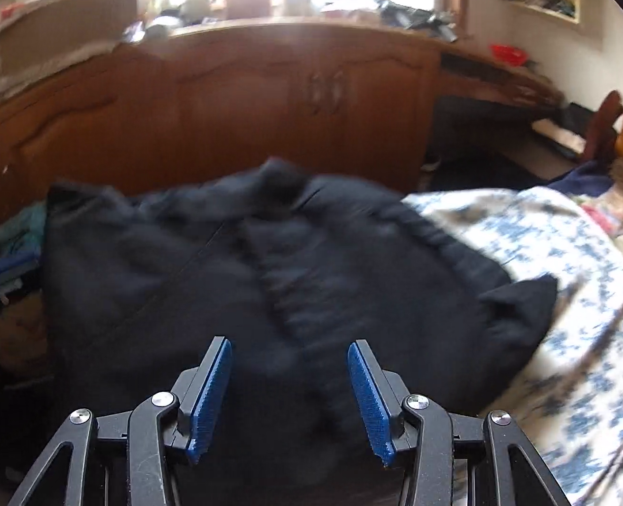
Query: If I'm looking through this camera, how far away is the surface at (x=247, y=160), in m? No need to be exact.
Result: 0.65
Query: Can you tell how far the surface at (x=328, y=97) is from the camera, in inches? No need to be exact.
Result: 25
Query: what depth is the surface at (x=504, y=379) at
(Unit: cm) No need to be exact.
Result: 15
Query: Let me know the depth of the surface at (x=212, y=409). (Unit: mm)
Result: 82
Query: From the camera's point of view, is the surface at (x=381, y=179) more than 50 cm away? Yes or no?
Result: yes
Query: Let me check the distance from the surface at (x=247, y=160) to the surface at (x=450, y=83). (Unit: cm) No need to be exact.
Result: 70
